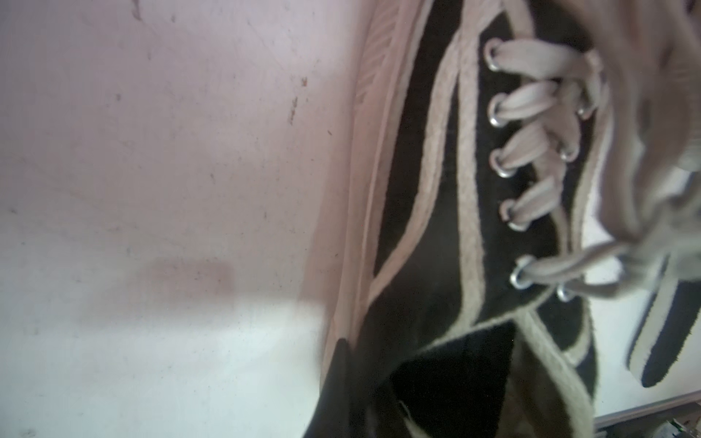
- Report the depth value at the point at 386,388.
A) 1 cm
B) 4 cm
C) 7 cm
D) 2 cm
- C
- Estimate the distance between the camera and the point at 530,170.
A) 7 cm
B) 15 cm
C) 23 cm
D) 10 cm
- A
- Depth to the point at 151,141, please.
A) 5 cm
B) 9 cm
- B
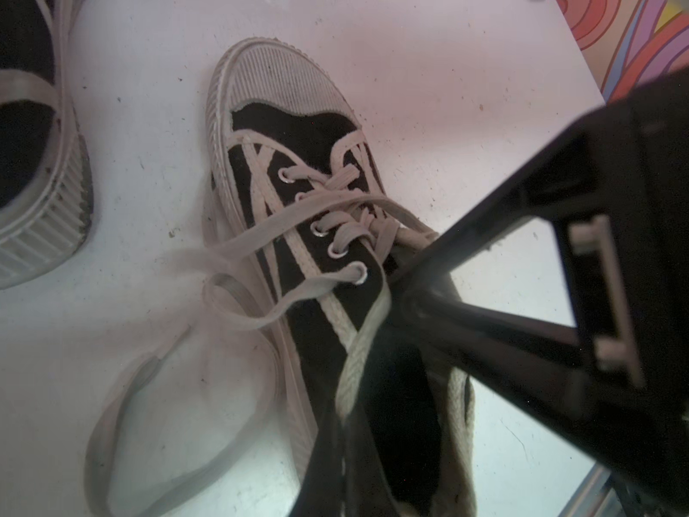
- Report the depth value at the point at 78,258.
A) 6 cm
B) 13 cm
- B
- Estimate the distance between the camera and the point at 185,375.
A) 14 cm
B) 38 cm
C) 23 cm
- A
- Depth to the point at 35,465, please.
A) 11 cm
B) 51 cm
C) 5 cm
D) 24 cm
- A
